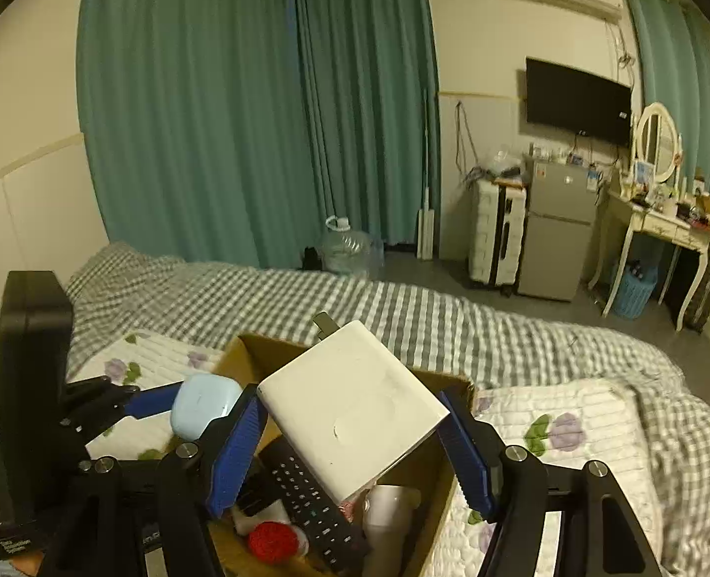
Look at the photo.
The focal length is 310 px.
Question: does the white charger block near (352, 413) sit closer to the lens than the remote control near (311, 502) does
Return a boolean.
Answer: true

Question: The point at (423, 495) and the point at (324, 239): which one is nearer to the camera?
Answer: the point at (423, 495)

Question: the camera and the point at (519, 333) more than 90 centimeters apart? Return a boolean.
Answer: false

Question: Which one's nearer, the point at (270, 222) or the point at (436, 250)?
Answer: the point at (270, 222)

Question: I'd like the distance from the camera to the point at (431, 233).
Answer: about 211 centimeters

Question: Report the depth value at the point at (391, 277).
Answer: about 202 centimeters

